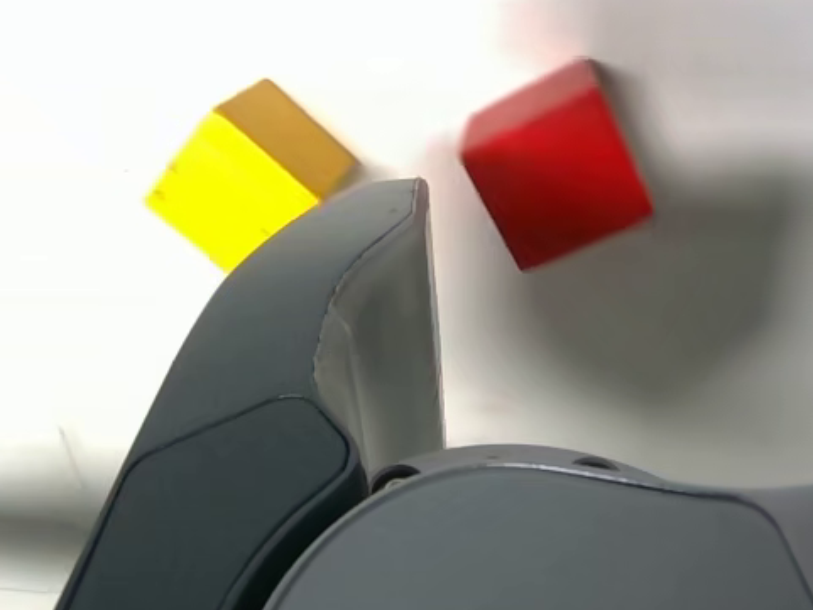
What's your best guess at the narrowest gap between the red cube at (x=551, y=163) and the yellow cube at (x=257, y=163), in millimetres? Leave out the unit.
39
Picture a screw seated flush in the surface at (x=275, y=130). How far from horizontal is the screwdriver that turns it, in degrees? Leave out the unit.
1
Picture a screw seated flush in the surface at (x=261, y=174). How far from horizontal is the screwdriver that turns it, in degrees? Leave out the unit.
87
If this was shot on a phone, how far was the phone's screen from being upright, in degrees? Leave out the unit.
58
